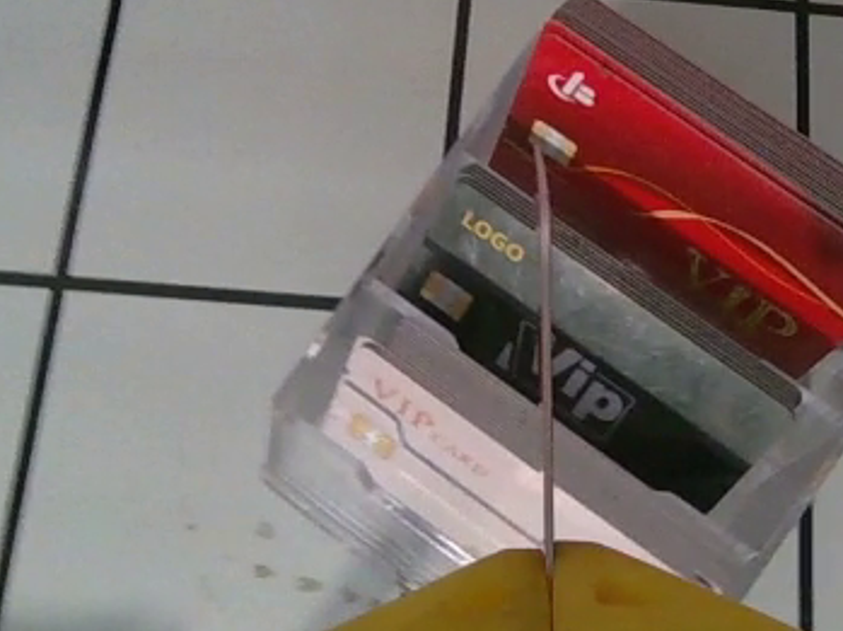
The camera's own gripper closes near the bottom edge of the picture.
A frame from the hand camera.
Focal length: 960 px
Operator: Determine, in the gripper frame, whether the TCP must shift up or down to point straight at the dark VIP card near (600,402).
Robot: down
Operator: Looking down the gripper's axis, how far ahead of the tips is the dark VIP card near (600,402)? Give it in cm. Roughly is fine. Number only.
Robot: 10
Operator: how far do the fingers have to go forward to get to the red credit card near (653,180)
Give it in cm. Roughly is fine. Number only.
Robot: 11
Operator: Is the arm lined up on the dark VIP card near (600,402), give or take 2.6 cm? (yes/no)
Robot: No.
